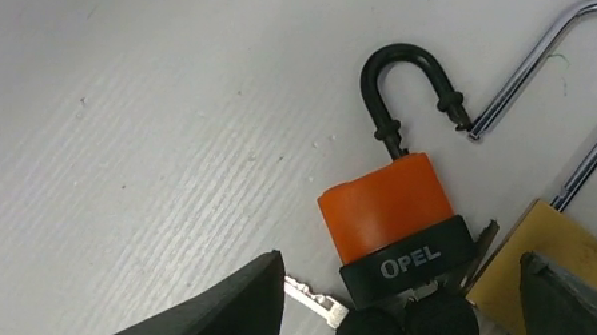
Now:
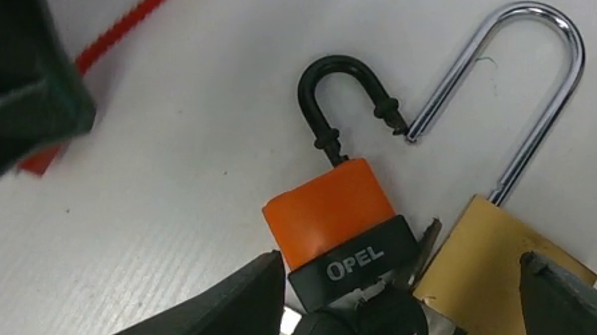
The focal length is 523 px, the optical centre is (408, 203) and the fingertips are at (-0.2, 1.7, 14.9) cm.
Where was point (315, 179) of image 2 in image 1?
[373, 172]
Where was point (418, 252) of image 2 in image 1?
[474, 255]
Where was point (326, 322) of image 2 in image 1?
[374, 319]
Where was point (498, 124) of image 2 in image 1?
[567, 126]
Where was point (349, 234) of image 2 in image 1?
[405, 231]
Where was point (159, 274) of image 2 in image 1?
[209, 256]
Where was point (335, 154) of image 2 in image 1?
[396, 147]
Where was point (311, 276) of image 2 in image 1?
[363, 272]
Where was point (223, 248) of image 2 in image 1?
[274, 236]
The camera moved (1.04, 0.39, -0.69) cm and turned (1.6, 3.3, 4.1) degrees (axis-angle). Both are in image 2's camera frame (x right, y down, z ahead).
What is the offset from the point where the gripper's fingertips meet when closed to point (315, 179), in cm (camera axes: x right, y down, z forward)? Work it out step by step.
Match in image 1: (373, 172)
Lens distortion: small
With the camera's turn undone = (373, 172) rotated by (-1.6, -3.3, -4.1) degrees = (341, 190)
Parallax in x = 341 − 315 = 26 px
Pixels from centre = 341 − 408 = -67 px
Depth = (focal length × move right − pixels from centre × move ahead) ÷ parallax = (523 × 1.04 − (-67) × (-0.69)) ÷ 26 = (543.92 − 46.23) ÷ 26 = 497.69 ÷ 26 = 19.1 cm
Right of the camera = (x − centre x) × depth ÷ focal length = (315 − 408) × 19.1 ÷ 523 = -3.4 cm
Down from the camera = (y − centre y) × depth ÷ focal length = (179 − 203) × 19.1 ÷ 523 = -0.9 cm
Offset = (right, down, depth) − fingertips = (-3.4, -0.9, 19.1) − (-0.2, 1.7, 14.9) = (-3.2, -2.6, 4.2) cm
Between the fingers? no
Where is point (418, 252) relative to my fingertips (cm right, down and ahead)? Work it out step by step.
Match in image 1: (474, 255)
Lens distortion: small
With the camera's turn undone = (474, 255) rotated by (-1.6, -3.3, -4.1) degrees = (448, 266)
Parallax in x = 448 − 418 = 30 px
Pixels from centre = 448 − 408 = 40 px
Depth = (focal length × move right − pixels from centre × move ahead) ÷ parallax = (523 × 1.04 − 40 × (-0.69)) ÷ 30 = (543.92 − (-27.6)) ÷ 30 = 571.52 ÷ 30 = 19.1 cm
Right of the camera = (x − centre x) × depth ÷ focal length = (418 − 408) × 19.1 ÷ 523 = 0.4 cm
Down from the camera = (y − centre y) × depth ÷ focal length = (252 − 203) × 19.1 ÷ 523 = 1.8 cm
Offset = (right, down, depth) − fingertips = (0.4, 1.8, 19.1) − (-0.2, 1.7, 14.9) = (0.6, 0.1, 4.2) cm
Between the fingers? no
